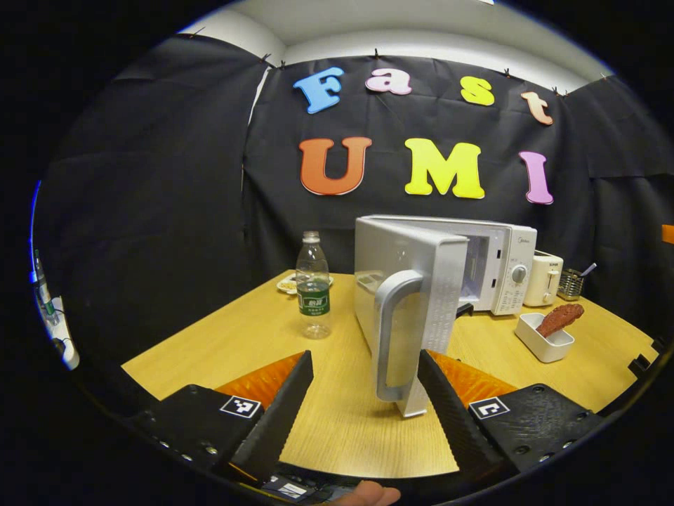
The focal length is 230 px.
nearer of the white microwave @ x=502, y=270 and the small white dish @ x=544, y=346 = small white dish
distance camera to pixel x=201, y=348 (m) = 0.326
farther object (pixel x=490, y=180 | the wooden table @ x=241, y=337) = pixel x=490, y=180
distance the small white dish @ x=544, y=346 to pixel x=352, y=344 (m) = 0.348
